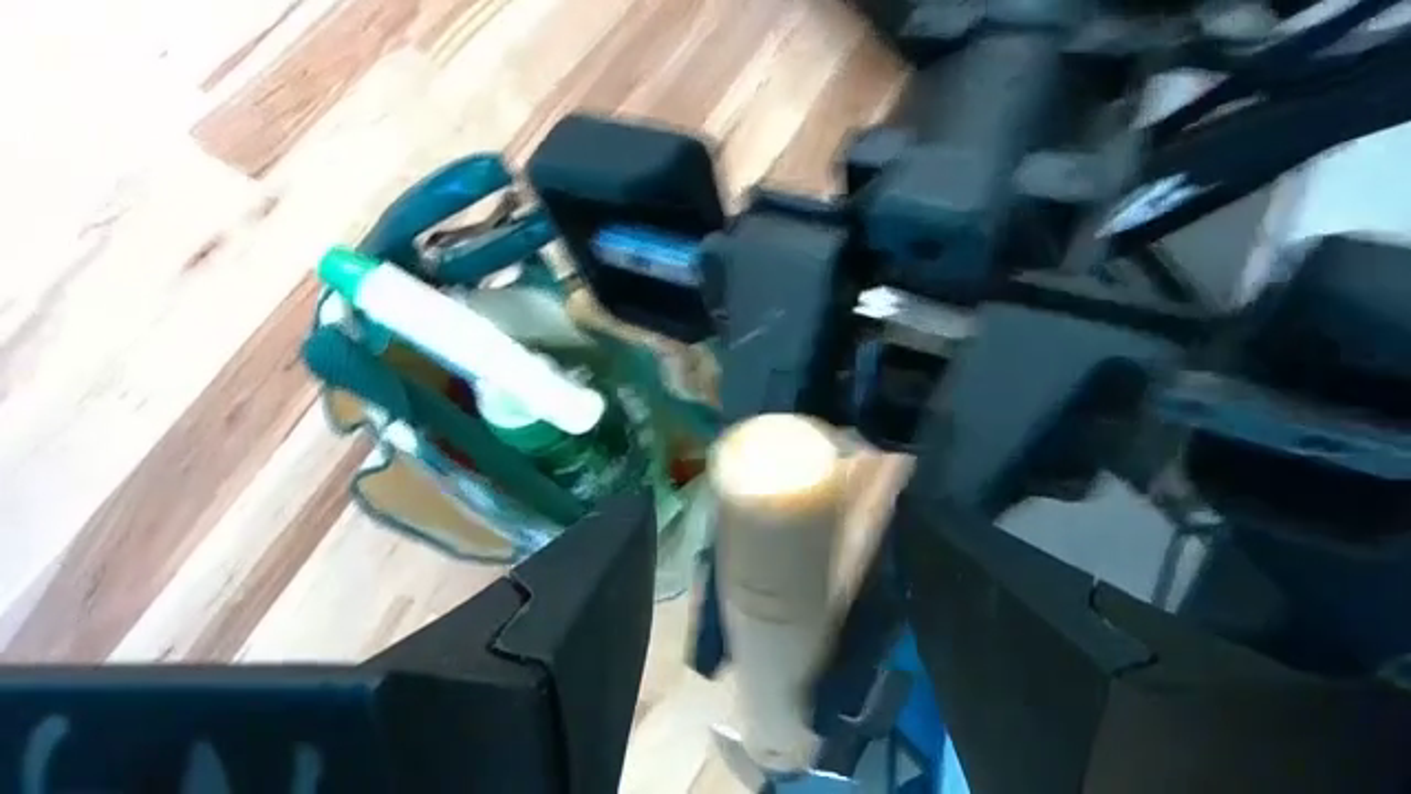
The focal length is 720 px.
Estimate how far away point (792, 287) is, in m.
0.134
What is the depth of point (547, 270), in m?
0.315
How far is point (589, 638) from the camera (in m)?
0.070
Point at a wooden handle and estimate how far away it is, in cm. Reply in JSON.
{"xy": [777, 459], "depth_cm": 8.7}
